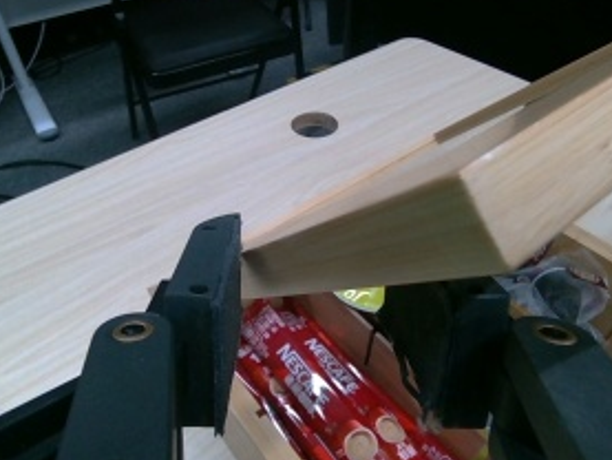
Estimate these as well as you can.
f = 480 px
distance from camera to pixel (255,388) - 24.9 centimeters
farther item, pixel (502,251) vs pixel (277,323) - pixel (277,323)
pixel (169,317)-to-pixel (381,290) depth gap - 18.2 centimeters
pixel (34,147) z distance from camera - 153.4 centimeters
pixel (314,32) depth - 201.7 centimeters
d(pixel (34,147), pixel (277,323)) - 158.4 centimeters
